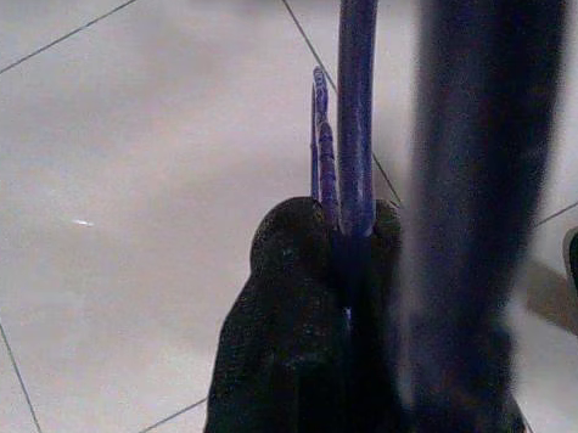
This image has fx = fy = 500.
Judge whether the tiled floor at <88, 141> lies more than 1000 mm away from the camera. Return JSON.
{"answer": false}
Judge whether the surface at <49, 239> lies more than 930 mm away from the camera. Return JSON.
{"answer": false}
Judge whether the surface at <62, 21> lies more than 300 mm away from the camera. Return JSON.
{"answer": true}
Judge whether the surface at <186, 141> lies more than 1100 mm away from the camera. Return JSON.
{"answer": false}
